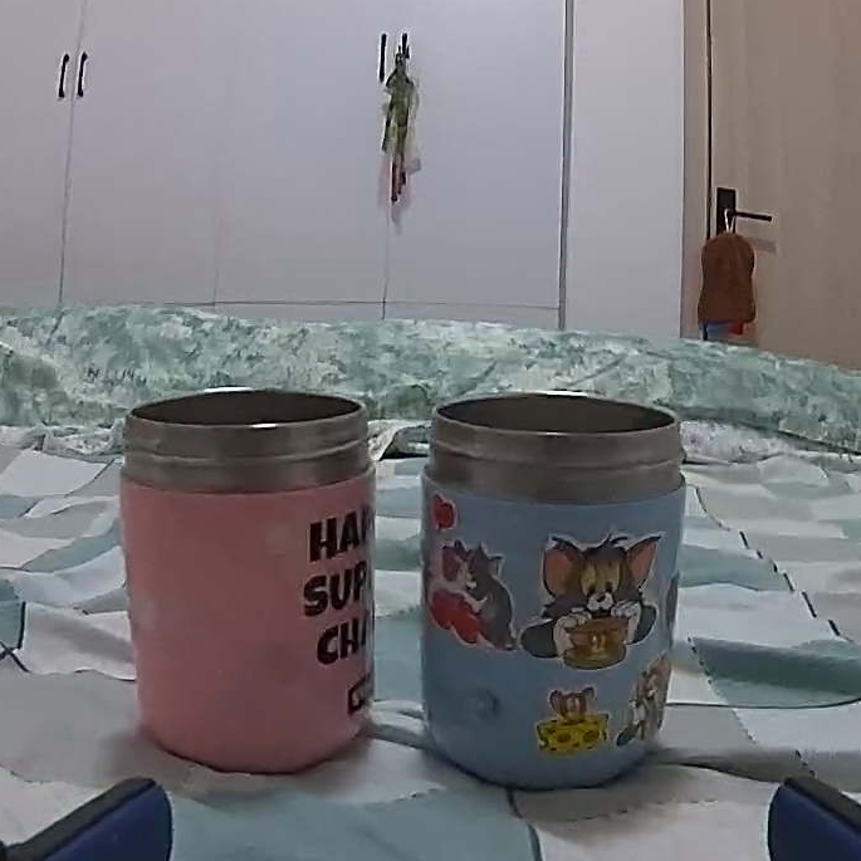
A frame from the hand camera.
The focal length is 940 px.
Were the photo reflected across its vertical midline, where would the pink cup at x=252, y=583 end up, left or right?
Right.
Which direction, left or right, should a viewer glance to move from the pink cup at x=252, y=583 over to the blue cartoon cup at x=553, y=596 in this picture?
Right.
